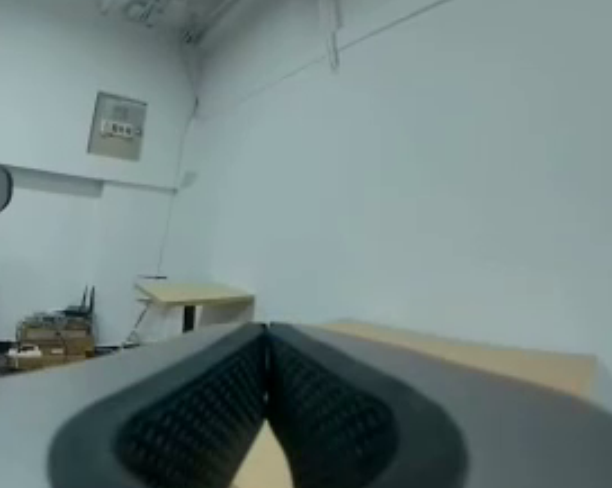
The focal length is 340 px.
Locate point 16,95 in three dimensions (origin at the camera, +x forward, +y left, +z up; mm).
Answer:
(1664, 1951, 906)

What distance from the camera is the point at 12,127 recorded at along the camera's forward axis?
1684 mm

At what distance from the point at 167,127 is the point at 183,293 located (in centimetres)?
142.2

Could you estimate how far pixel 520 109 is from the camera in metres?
0.964

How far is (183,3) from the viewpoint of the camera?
2.099m

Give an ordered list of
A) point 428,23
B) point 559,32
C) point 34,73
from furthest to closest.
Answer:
point 34,73, point 428,23, point 559,32

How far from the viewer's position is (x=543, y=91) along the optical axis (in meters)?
0.905

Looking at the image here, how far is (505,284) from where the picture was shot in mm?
1035

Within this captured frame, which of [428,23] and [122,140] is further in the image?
[122,140]

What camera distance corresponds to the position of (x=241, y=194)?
205.5 centimetres

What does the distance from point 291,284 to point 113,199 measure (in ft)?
4.938

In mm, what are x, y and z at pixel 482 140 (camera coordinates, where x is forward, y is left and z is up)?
(1065, -610, 328)

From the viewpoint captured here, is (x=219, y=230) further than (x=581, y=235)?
Yes

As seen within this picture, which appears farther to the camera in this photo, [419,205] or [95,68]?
[95,68]

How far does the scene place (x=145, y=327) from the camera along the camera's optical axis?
2466 millimetres

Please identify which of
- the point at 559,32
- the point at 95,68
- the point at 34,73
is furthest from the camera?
the point at 95,68

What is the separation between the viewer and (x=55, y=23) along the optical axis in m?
1.729

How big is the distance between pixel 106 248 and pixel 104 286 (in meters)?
0.278

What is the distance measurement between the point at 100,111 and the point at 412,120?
2.159m

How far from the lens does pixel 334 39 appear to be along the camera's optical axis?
1.510 meters

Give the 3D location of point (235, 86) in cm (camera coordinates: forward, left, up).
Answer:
(216.3, 49.2, 109.3)

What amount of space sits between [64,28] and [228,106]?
55.97 inches

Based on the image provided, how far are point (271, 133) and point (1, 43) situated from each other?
2.020m
